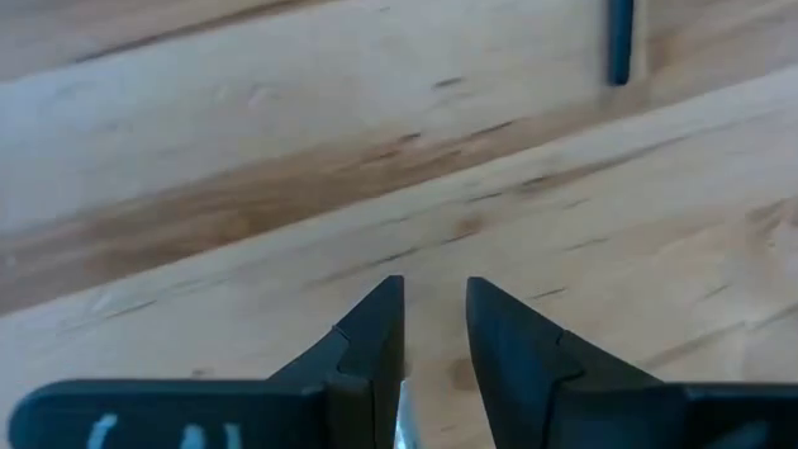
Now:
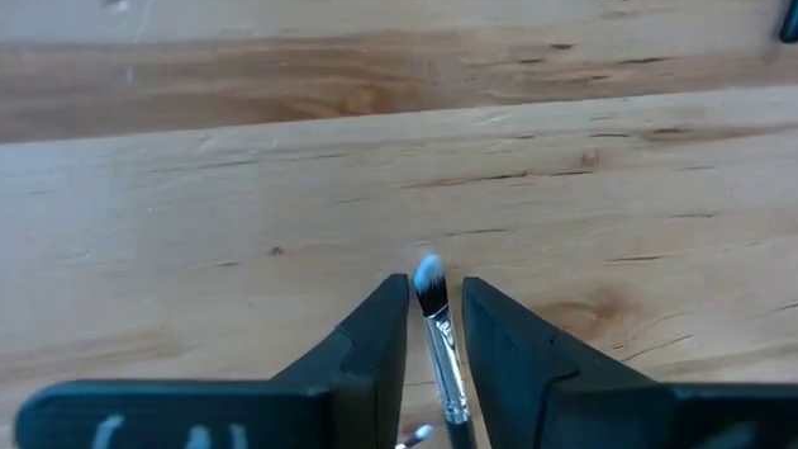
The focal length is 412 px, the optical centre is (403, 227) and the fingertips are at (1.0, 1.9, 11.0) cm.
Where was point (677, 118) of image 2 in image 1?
[540, 168]
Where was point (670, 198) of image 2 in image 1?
[558, 235]
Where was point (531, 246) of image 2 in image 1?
[430, 312]
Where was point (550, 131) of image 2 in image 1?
[425, 208]
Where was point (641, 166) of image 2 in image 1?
[523, 215]
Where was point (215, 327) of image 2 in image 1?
out of view
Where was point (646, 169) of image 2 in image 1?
[529, 216]
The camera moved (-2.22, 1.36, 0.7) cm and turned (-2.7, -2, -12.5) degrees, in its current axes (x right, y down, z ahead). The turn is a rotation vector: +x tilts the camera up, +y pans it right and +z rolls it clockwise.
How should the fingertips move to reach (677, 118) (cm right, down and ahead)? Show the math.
Match in image 1: (540, 168)
Lens distortion: small
Corrected for the turn = (540, 168) rotated by (2.7, 2, 12.5) degrees = (569, 181)
Shift in x = 569 − 677 = -108 px
Pixels from centre = 569 − 403 = 166 px
Depth = (focal length × move right − pixels from centre × move ahead) ÷ shift = (412 × (-2.22) − 166 × 0.7) ÷ (-108) = (-914.64 − 116.2) ÷ (-108) = -1030.84 ÷ (-108) = 9.5 cm
Right of the camera = (x − centre x) × depth ÷ focal length = (677 − 403) × 9.5 ÷ 412 = 6.3 cm
Down from the camera = (y − centre y) × depth ÷ focal length = (118 − 227) × 9.5 ÷ 412 = -2.5 cm
From the fingertips = (right, down, depth) − fingertips = (6.3, -2.5, 9.5) − (1.0, 1.9, 11.0) = (5.3, -4.4, -1.5) cm
Is that point where the fingertips would close? no
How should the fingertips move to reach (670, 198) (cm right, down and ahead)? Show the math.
Match in image 1: (558, 235)
Lens distortion: small
Corrected for the turn = (558, 235) rotated by (2.7, 2, 12.5) degrees = (571, 251)
Shift in x = 571 − 670 = -99 px
Pixels from centre = 571 − 403 = 168 px
Depth = (focal length × move right − pixels from centre × move ahead) ÷ shift = (412 × (-2.22) − 168 × 0.7) ÷ (-99) = (-914.64 − 117.6) ÷ (-99) = -1032.24 ÷ (-99) = 10.4 cm
Right of the camera = (x − centre x) × depth ÷ focal length = (670 − 403) × 10.4 ÷ 412 = 6.7 cm
Down from the camera = (y − centre y) × depth ÷ focal length = (198 − 227) × 10.4 ÷ 412 = -0.7 cm
From the fingertips = (right, down, depth) − fingertips = (6.7, -0.7, 10.4) − (1.0, 1.9, 11.0) = (5.7, -2.6, -0.6) cm
Is that point where the fingertips would close? no
